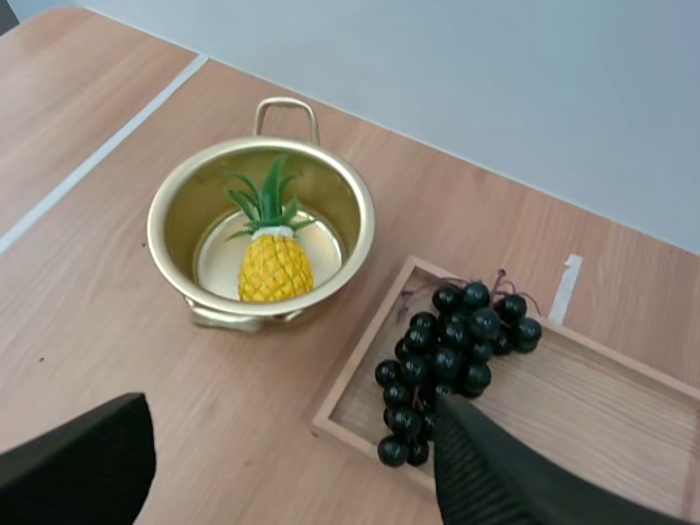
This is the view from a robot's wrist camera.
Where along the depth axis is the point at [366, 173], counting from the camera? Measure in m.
0.501 metres.
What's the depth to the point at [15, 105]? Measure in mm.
535 millimetres.
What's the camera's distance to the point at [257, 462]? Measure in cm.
34.9 centimetres.
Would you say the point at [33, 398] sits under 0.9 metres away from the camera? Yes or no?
Yes.
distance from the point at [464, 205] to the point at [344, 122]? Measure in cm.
15.9 centimetres.
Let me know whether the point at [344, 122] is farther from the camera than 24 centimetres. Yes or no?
Yes.
